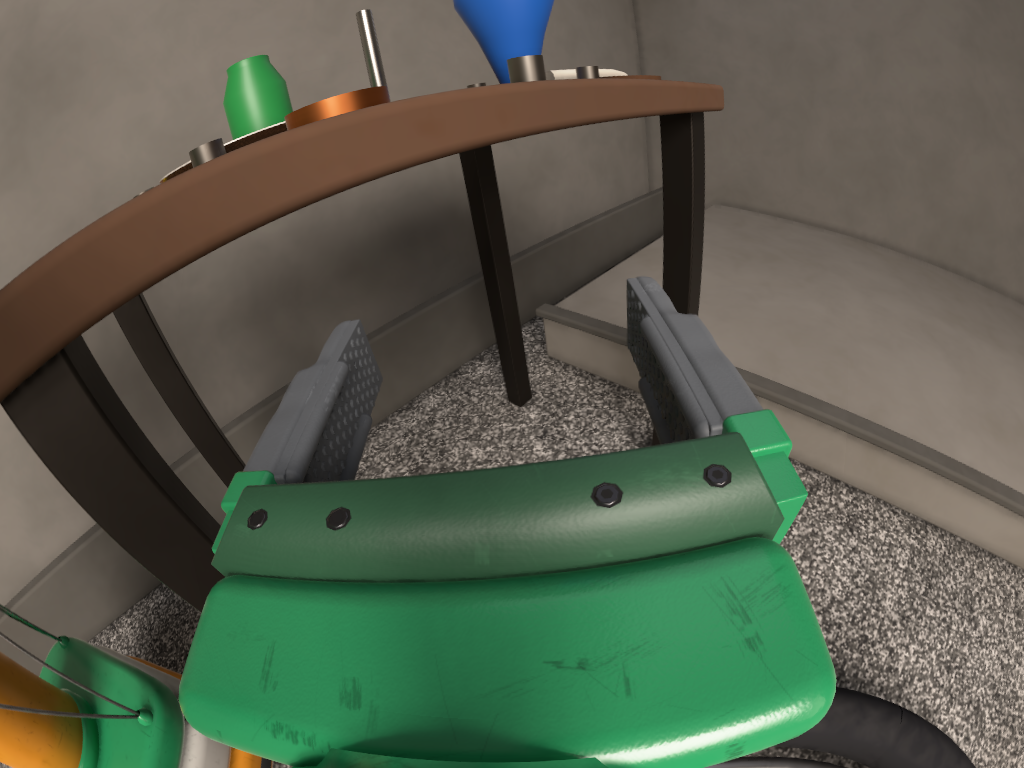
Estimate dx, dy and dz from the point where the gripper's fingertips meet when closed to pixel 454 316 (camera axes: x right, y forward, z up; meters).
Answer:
(-0.168, 1.121, 0.185)

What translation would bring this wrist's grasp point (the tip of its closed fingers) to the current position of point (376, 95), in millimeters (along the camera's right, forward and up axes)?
(-76, 56, 155)

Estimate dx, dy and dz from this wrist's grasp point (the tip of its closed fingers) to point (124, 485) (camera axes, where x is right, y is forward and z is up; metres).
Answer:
(-0.205, 0.008, -0.074)

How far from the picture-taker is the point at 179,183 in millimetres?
127

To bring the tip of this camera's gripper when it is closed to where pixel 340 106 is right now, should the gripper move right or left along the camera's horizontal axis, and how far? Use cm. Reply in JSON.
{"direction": "left", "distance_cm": 9.3}

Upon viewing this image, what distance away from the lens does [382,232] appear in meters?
1.207

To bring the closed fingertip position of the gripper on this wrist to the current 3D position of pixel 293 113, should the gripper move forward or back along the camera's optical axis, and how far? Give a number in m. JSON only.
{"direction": "forward", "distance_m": 0.044}

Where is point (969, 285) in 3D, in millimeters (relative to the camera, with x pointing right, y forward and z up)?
(2023, 1069, 435)

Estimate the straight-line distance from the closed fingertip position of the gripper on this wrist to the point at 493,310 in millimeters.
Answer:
878

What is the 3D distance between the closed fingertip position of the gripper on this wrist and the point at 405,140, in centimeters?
12.8

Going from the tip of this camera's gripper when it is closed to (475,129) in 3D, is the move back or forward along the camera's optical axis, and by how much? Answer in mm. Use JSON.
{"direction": "forward", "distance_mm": 71}

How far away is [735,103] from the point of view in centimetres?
156.7

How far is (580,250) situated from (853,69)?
5.123ft

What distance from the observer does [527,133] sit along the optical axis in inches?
10.02

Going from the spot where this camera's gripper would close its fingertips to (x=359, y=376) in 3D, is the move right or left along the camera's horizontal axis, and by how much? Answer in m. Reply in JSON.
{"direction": "left", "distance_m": 0.046}

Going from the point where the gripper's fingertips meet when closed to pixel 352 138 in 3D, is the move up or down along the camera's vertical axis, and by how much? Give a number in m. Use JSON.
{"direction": "up", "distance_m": 0.101}

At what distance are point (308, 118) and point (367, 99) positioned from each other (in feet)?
0.120

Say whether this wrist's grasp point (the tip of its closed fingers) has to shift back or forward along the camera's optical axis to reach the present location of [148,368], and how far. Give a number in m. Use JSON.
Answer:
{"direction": "forward", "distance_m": 0.319}

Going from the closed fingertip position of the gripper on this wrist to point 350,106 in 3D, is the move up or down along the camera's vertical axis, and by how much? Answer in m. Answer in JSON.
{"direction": "up", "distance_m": 0.141}
